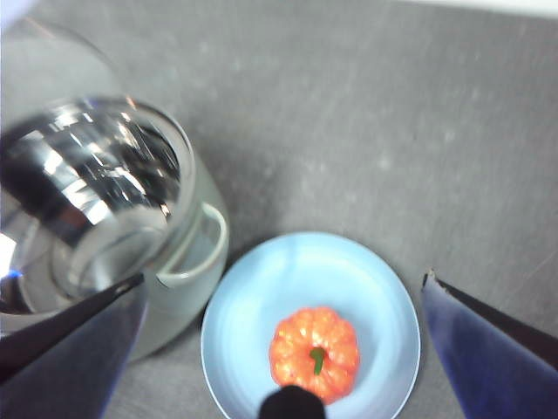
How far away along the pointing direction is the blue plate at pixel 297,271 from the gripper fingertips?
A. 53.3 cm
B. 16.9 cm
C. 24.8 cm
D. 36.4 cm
C. 24.8 cm
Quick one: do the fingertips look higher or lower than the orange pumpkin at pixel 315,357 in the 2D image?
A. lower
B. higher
B. higher
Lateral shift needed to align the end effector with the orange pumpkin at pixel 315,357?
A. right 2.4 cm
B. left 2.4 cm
A. right 2.4 cm
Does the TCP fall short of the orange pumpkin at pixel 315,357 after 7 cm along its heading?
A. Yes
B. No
A. Yes
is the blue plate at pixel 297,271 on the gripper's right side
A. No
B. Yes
B. Yes
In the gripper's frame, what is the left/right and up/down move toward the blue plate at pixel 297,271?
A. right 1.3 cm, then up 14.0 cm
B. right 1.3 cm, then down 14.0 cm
B. right 1.3 cm, then down 14.0 cm
